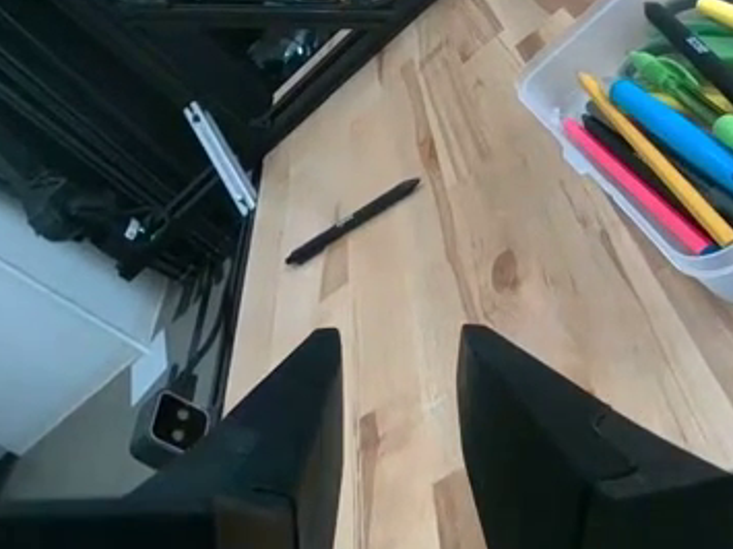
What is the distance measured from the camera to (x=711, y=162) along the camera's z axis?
28.4cm

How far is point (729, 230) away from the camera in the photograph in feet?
0.870

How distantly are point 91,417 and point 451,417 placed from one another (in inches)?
135.75

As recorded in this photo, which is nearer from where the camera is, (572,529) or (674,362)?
(572,529)

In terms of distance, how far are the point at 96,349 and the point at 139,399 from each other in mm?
483

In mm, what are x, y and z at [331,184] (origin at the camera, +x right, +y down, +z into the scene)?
(-33, -83, 615)

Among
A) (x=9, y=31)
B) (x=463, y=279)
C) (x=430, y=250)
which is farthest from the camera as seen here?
(x=9, y=31)

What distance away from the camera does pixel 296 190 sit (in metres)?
0.668

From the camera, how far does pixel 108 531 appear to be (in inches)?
1.37

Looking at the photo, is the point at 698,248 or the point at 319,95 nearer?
the point at 698,248

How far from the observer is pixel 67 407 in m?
3.516

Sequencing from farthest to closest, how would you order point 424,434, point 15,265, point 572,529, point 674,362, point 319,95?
point 15,265, point 319,95, point 424,434, point 674,362, point 572,529

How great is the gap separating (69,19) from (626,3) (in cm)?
58.0

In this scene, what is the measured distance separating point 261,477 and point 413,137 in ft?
1.666

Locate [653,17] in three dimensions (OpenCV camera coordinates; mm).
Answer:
(159, -143, 371)

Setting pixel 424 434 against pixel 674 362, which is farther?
pixel 424 434

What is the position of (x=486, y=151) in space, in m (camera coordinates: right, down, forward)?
(0.081, -0.084, 0.458)

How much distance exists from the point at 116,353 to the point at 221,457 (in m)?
3.578

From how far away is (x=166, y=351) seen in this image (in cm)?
327.5

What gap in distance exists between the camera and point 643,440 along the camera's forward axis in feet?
0.225

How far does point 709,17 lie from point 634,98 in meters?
0.063

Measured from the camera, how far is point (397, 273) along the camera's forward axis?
1.472 feet

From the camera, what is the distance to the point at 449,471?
0.320 metres
